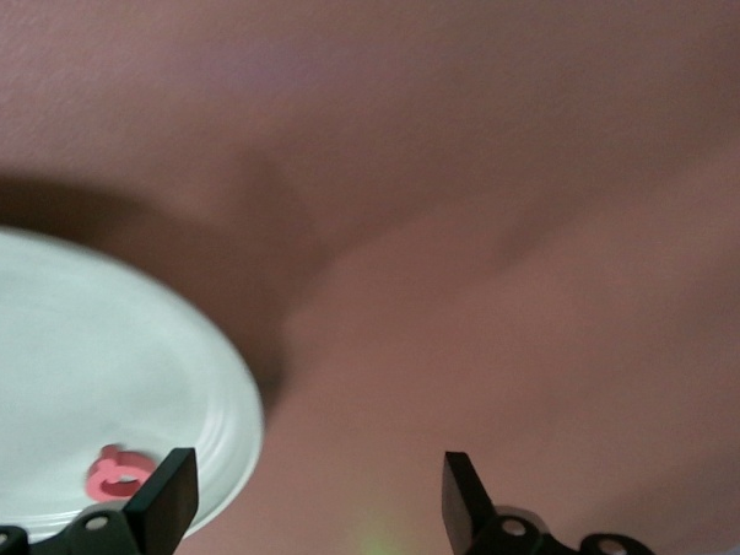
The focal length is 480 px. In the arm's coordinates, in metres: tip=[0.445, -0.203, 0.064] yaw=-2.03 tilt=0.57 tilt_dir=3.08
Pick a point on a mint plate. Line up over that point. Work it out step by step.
Mint plate: at (231, 419)
Going straight down, the gripper lands at: (289, 347)
Gap right in the picture ≈ -0.031 m
Gap up in the picture ≈ -0.027 m
Picture right, in the arm's axes = (cos(yaw), sin(yaw)) = (cos(-2.03), sin(-2.03)) = (-0.443, -0.896)
Picture up, in the arm's axes = (-sin(yaw), cos(yaw)) = (0.896, -0.443)
Move = gap right × picture right + gap up × picture up = -0.031 × (-0.443, -0.896) + (-0.027) × (0.896, -0.443) = (-0.010, 0.040) m
Target = tip + move = (0.445, -0.203) + (-0.010, 0.040) = (0.435, -0.163) m
Distance to move = √((-0.010)² + 0.040²) = 0.041 m
Lined up to begin with (within 0.02 m)? 0.041 ≥ 0.02, so no
